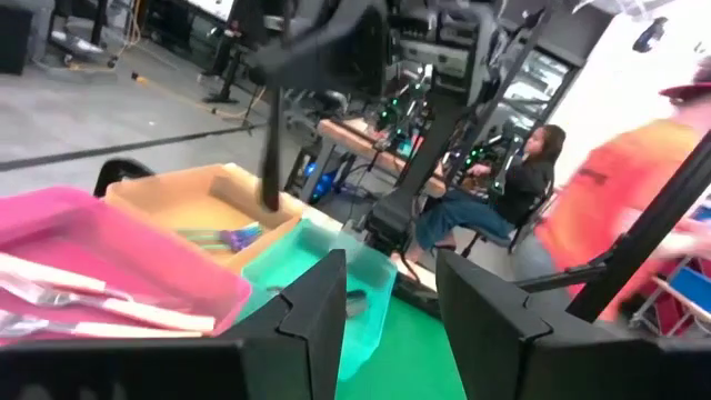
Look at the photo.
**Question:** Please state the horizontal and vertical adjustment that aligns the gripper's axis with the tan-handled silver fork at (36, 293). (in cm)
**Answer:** It's 32.2 cm to the left and 14.4 cm down.

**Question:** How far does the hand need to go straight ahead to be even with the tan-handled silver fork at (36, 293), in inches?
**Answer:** Around 7.7 in forward.

